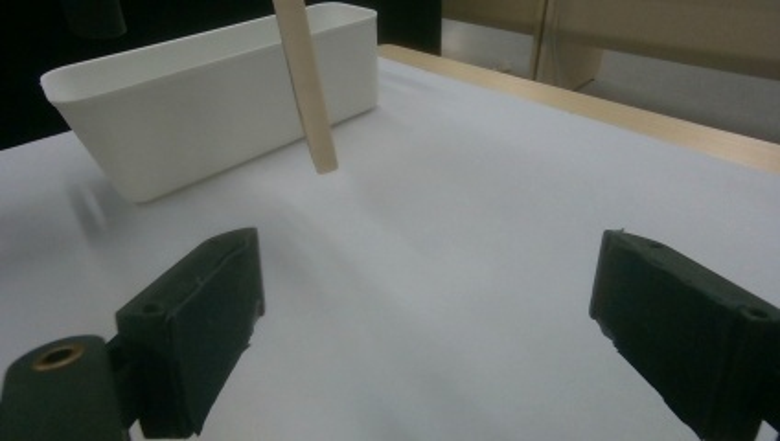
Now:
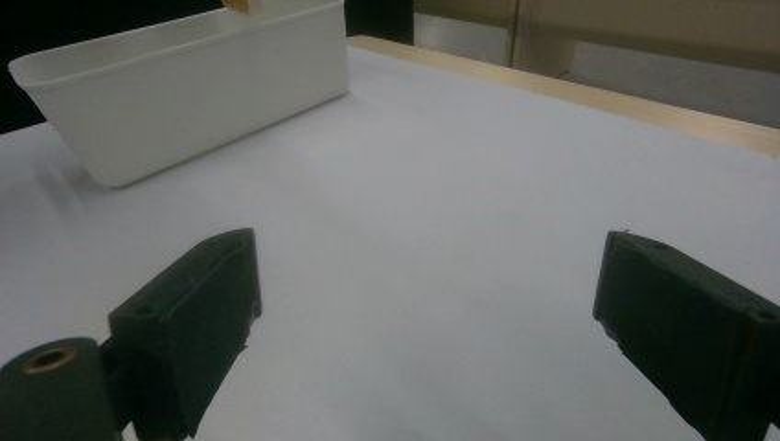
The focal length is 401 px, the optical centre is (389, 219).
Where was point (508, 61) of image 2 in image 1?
[533, 71]
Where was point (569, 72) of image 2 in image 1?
[595, 80]
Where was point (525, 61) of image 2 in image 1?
[550, 70]
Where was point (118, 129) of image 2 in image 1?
[145, 145]
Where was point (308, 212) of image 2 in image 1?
[335, 235]
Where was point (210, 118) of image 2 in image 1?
[237, 133]
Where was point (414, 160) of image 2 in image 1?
[446, 182]
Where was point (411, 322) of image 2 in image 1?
[446, 365]
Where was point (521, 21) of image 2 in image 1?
[548, 28]
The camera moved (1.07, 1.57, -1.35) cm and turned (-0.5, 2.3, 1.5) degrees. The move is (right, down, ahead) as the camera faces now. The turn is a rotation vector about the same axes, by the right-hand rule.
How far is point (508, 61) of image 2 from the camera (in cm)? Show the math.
In image 1: (533, 71)
Lens distortion: small
With the camera's turn undone = (533, 71) rotated by (0.5, -2.3, -1.5) degrees = (512, 66)
Parallax in y = 66 - 61 = 5 px, too small to triangulate
Estimated depth: about 177.8 cm
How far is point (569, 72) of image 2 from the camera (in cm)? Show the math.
In image 1: (595, 80)
Lens distortion: small
With the camera's turn undone = (595, 80) rotated by (0.5, -2.3, -1.5) degrees = (572, 74)
Parallax in x = 572 - 569 = 3 px, too small to triangulate
Estimated depth: about 216.1 cm
